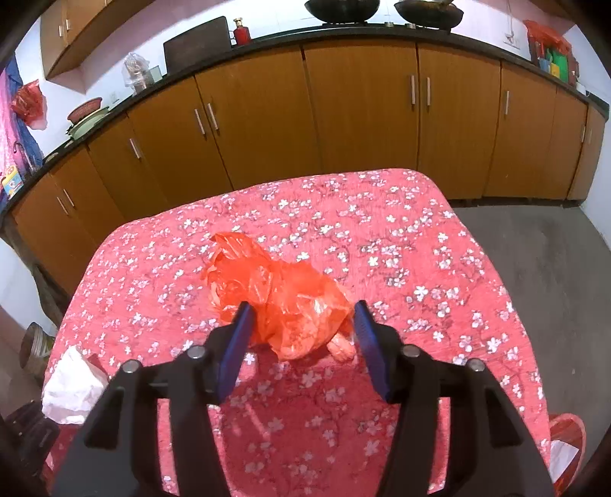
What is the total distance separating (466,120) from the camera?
25.19 inches

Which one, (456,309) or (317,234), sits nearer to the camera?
(456,309)

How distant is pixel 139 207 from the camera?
3.368ft

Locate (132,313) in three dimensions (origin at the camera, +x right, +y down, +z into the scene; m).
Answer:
(-0.186, 0.069, 0.197)

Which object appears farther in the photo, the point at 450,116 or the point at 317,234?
the point at 450,116

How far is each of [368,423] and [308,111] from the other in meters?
0.834

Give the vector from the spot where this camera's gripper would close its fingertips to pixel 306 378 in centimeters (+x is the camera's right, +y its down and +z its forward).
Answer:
(0.0, 4.8, 0.8)

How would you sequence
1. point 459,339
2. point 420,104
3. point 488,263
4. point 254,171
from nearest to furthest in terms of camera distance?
point 459,339 < point 488,263 < point 420,104 < point 254,171

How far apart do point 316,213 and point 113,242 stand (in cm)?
33.6

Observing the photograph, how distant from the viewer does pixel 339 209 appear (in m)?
0.251

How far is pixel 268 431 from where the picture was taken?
11.4cm

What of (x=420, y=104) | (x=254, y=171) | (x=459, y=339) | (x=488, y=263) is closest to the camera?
(x=459, y=339)

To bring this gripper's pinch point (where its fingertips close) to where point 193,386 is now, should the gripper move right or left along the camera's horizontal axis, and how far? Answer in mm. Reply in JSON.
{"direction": "left", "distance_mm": 35}

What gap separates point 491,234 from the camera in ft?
2.632

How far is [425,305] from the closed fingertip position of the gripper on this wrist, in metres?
0.094

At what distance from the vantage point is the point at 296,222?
0.814ft

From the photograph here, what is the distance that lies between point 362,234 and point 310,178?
11.9cm

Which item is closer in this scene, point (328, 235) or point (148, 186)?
point (328, 235)

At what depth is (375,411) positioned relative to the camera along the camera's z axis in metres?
0.113

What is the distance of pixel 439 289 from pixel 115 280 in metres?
0.371

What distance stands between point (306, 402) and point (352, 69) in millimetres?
838

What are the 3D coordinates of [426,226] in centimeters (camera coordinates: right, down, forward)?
(12.2, -2.3, 21.2)

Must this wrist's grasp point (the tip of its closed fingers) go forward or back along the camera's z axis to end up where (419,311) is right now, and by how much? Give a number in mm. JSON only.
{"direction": "forward", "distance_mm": 25}

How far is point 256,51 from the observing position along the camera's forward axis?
21.70 inches

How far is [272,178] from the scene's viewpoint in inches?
35.86

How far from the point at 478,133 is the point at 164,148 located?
1302 mm

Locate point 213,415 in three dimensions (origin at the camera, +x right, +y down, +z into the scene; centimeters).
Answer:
(-6.3, 11.5, 12.3)
